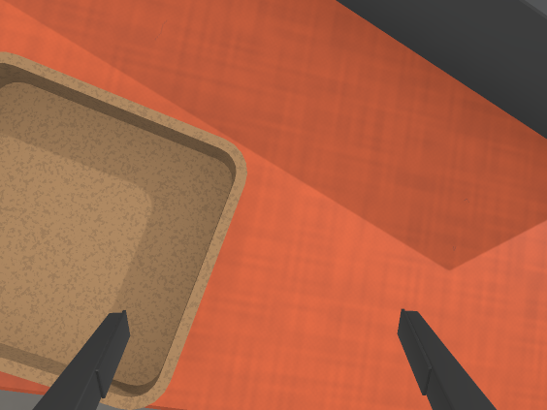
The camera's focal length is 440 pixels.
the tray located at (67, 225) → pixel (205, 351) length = 86mm.
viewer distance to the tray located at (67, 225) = 200mm.
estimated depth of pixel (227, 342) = 208mm.
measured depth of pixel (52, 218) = 199mm.
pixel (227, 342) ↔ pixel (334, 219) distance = 81mm.
